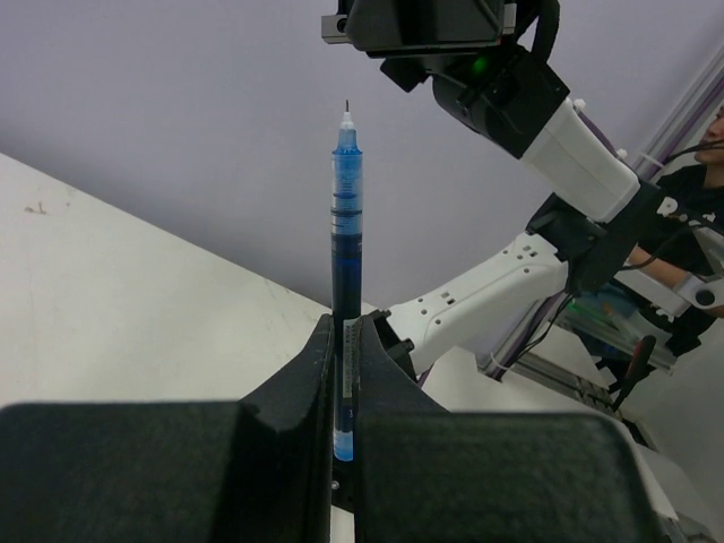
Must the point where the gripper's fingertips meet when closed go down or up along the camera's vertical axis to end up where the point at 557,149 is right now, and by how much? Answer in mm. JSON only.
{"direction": "up", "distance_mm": 125}

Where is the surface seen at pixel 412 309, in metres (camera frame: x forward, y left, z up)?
(0.455, -0.045, -0.036)

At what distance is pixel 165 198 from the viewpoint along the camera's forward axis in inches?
28.72

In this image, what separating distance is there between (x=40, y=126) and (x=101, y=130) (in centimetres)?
10.2

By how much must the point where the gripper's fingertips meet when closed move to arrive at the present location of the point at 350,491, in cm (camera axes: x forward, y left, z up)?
(29.4, 1.1, -19.4)

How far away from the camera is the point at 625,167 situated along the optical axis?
1.313 ft

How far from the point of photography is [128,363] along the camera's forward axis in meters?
0.463

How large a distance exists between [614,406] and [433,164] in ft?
2.133

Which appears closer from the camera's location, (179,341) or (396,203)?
(179,341)

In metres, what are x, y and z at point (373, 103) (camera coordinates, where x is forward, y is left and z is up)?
(0.648, -0.007, 0.252)

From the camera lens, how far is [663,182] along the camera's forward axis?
62.8cm

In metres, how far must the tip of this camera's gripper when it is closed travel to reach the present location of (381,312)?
0.308

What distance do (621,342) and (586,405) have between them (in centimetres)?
49.2

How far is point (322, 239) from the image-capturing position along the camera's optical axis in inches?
29.19

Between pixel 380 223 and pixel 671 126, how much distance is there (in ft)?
1.416

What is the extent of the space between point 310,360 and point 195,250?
2.110 ft

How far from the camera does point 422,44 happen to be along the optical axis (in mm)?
169

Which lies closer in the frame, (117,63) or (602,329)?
(117,63)

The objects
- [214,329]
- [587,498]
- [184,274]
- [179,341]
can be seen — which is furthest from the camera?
[184,274]

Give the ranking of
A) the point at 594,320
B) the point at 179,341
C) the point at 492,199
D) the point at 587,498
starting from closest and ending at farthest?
the point at 587,498 < the point at 179,341 < the point at 492,199 < the point at 594,320

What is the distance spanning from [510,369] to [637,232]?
1.493 feet

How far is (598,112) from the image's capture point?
61.6 centimetres

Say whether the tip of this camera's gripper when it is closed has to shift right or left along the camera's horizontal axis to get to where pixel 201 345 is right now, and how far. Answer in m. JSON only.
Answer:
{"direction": "left", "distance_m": 0.194}

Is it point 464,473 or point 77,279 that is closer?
point 464,473

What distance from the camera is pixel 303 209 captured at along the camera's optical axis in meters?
0.723

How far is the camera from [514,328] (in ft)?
2.503

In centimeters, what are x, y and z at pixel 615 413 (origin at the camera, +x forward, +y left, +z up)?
(90.7, -51.3, -28.8)
